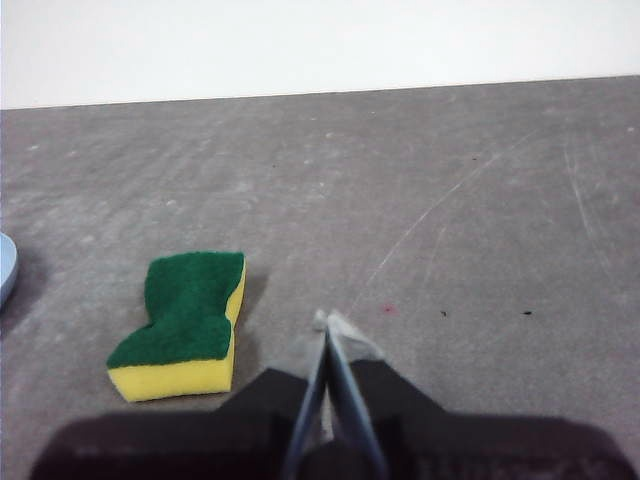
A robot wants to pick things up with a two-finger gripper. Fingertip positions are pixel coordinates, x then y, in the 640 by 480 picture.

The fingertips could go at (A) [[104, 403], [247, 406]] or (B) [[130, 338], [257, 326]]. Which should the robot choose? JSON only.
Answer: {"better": "B", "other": "slips"}

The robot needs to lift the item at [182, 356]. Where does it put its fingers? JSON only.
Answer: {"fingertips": [[101, 399], [256, 352]]}

